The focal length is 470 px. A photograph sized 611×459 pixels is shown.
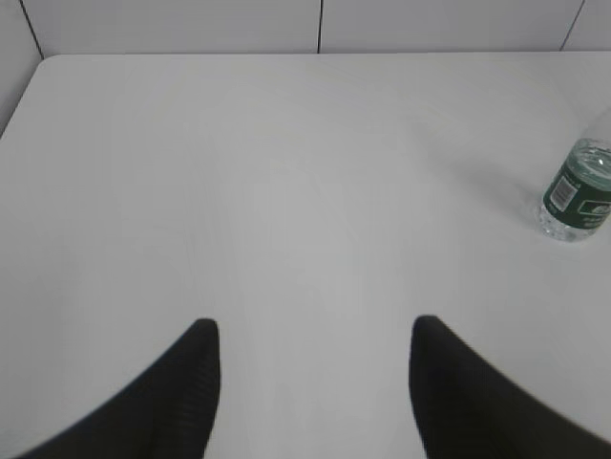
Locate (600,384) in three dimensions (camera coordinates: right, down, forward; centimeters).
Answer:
(23.8, 13.8, 38.3)

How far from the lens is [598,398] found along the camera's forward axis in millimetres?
375

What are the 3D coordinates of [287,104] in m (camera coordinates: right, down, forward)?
(-0.024, -0.145, 0.625)

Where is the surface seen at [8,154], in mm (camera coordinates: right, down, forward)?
(-334, -67, 533)

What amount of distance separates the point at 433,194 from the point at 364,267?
13.4cm

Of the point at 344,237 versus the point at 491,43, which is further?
the point at 491,43

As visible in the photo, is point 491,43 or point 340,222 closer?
point 340,222

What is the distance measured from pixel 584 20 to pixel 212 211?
2.166ft

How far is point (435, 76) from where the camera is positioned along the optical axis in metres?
0.691

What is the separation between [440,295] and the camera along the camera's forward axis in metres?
0.435

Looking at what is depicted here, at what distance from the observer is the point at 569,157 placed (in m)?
0.449

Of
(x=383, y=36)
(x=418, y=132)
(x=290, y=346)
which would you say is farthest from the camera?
(x=383, y=36)

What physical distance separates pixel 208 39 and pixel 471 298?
0.508 metres

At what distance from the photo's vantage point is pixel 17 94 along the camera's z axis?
60.9 centimetres

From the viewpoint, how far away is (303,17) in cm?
67.9

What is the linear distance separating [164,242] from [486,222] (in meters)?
0.332

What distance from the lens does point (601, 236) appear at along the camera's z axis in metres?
0.493

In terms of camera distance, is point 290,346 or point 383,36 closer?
point 290,346

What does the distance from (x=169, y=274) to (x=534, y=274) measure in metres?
0.346

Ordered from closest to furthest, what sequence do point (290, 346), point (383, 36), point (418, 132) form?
point (290, 346)
point (418, 132)
point (383, 36)

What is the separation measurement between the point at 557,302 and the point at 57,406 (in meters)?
0.427

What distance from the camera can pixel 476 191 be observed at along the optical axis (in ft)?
1.741

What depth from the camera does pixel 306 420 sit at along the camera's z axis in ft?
1.160
